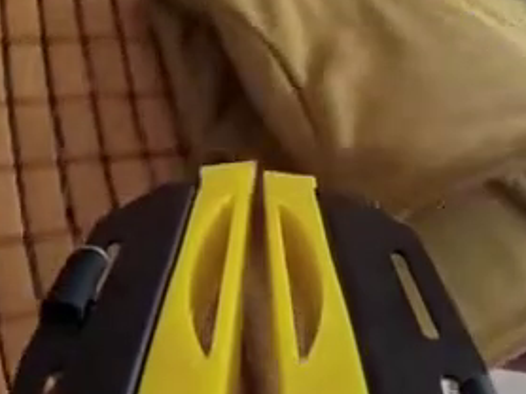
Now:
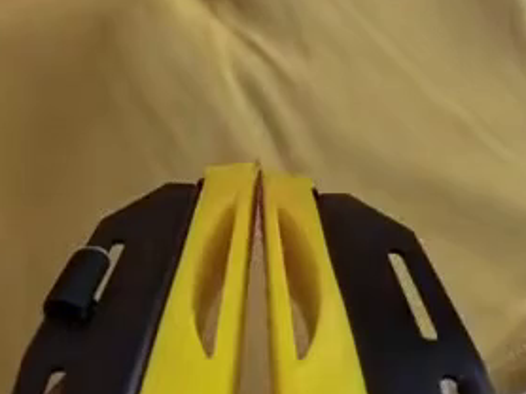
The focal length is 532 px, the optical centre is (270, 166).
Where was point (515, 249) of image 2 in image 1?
out of view
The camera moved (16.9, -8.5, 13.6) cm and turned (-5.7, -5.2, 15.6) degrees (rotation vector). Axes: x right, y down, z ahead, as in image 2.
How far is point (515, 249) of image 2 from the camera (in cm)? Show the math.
In image 1: out of view, so can't triangulate
Depth by eye ≈ 26.9 cm
